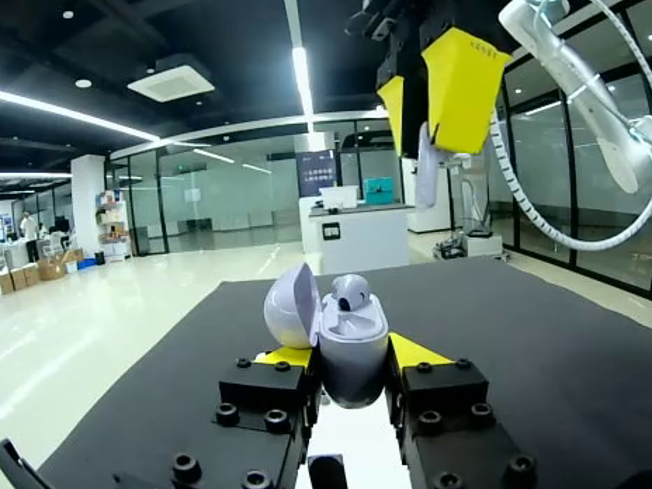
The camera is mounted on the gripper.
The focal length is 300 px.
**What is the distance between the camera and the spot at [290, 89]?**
About 4.047 meters from the camera.

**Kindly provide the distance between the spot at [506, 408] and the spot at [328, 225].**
Looks like 2.348 meters.

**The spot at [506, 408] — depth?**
Somewhere near 0.189 meters.

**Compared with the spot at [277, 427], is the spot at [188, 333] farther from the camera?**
yes

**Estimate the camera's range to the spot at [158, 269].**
Somewhere near 3.955 meters.

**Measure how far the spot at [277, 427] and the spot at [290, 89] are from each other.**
roughly 4.678 meters

